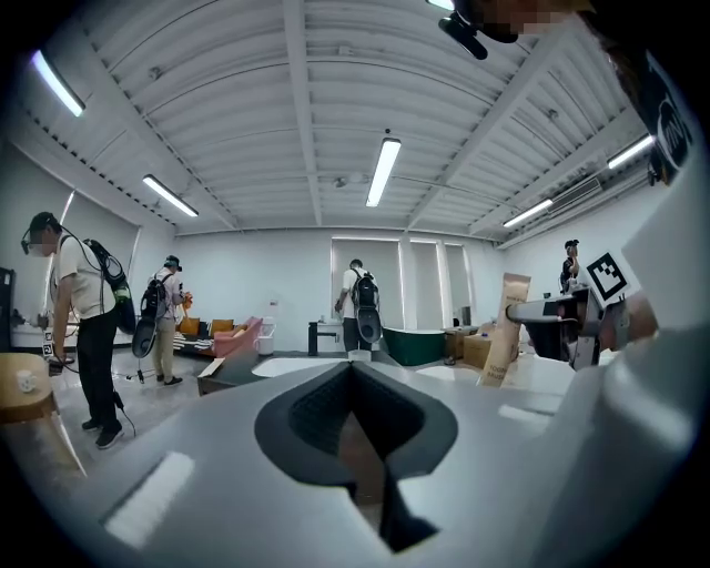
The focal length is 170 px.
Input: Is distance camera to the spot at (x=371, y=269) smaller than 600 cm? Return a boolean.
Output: True
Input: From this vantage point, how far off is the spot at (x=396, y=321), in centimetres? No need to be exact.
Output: Looks like 339 cm.
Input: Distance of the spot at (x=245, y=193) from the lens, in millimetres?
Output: About 2283 mm.
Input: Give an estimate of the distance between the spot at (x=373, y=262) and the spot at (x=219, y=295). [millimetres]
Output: I get 3346 mm.
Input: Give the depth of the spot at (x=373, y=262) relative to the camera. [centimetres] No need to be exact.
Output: It's about 354 cm away.
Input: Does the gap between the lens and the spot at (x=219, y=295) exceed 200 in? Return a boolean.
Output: False
